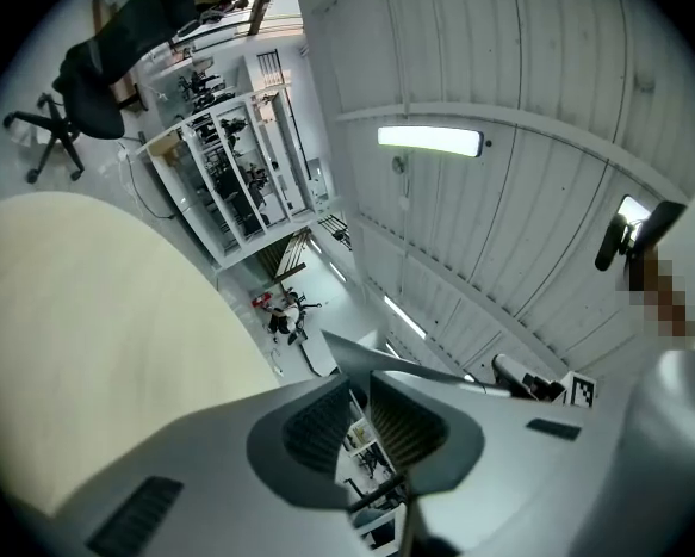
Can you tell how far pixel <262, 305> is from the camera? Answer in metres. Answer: I'd estimate 3.63m.
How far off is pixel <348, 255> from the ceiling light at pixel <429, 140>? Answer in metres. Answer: Straight line: 4.49m.
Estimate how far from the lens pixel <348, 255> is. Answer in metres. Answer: Its depth is about 5.66m.
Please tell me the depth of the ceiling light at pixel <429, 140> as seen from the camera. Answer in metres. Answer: Roughly 1.24m.
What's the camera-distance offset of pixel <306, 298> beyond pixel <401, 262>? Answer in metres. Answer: The gap is 2.29m.
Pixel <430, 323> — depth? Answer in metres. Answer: Maybe 3.52m.
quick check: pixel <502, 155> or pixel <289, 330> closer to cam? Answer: Going with pixel <502, 155>.
